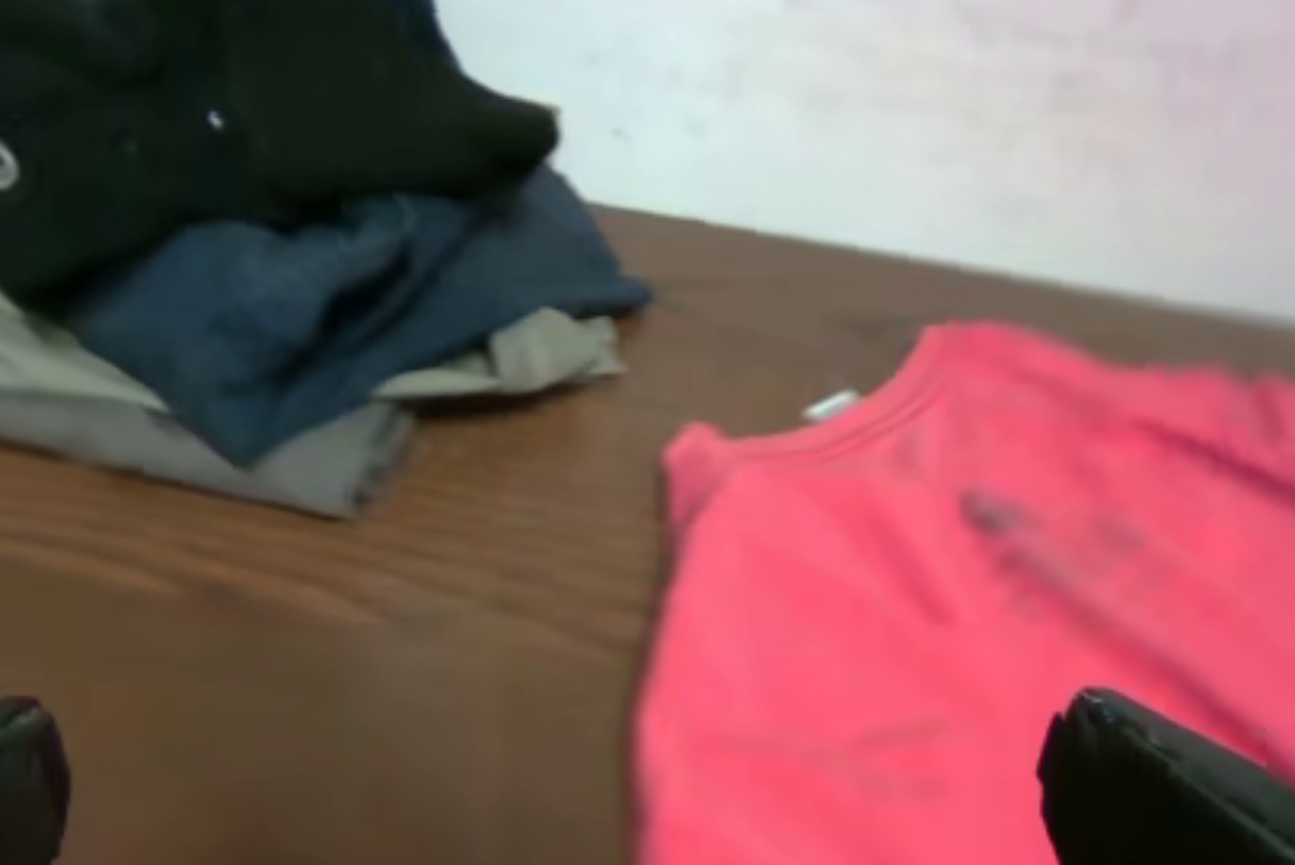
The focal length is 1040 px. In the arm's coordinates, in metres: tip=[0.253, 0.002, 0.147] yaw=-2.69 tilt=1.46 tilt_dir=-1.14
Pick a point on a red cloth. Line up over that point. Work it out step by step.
Red cloth: at (1264, 553)
Spot straight below the gripper: below the picture
Offset right in the picture ~ 0.326 m
Offset up in the picture ~ 0.263 m
Picture right, in the arm's axes = (cos(yaw), sin(yaw)) = (cos(-2.69), sin(-2.69)) = (-0.900, -0.436)
Picture up, in the arm's axes = (-sin(yaw), cos(yaw)) = (0.436, -0.900)
Move = offset right * picture right + offset up * picture up = 0.326 * (-0.900, -0.436) + 0.263 * (0.436, -0.900) = (-0.179, -0.379) m
Goal = tip + move = (0.253, 0.002) + (-0.179, -0.379) = (0.074, -0.377) m
Length of the move = sqrt((-0.179)**2 + (-0.379)**2) = 0.419 m
Lined up before the move (within 0.02 m)? 0.419 >= 0.02, so no
